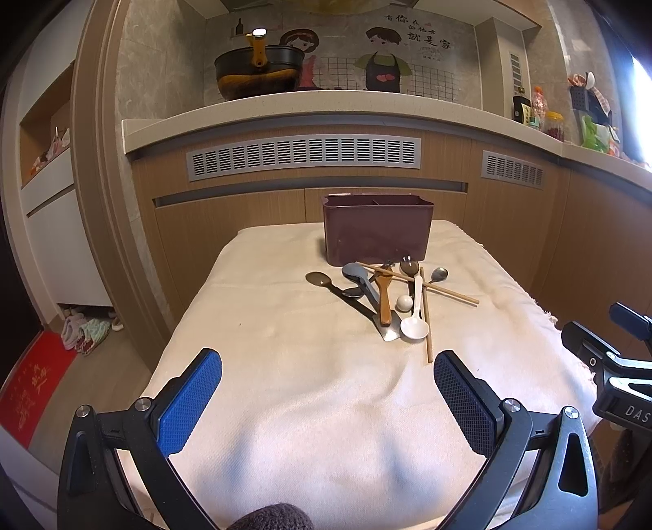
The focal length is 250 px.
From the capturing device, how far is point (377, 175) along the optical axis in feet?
1.87

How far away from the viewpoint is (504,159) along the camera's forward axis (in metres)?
0.53

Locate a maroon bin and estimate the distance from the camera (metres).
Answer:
(377,230), 0.393 metres

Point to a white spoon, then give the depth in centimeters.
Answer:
(415, 322), 28.3 centimeters

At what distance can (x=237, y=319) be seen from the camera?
311 mm

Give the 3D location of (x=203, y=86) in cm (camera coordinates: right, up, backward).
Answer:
(-58.5, 90.1, -83.0)

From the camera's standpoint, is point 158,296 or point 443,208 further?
point 158,296

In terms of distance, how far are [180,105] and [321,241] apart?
0.84 metres

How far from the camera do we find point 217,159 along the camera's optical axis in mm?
533

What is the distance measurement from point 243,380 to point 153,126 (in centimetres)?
64.7

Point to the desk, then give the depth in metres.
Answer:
(285, 367), 0.242 metres

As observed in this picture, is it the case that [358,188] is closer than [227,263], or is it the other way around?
[227,263]

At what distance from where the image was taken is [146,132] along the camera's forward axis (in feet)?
1.47

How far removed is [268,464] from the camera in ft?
0.49

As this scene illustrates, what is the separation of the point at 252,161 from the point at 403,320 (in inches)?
19.57

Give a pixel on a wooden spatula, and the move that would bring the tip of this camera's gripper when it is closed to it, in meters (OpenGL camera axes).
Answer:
[384,296], offset (0.077, 0.008, -0.196)

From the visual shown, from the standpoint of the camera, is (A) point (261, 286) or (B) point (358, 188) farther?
(B) point (358, 188)

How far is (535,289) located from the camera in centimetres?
72.2

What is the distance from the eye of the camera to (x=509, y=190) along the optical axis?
0.57m

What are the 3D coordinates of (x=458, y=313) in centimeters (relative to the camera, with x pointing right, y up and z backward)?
(17.7, -5.1, -30.1)

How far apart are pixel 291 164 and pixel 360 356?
47.4cm

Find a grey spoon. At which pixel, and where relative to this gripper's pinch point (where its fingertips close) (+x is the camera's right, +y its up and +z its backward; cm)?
(355,272), offset (4.3, 4.0, -24.9)

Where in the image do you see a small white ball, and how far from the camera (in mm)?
[404, 303], 310 mm
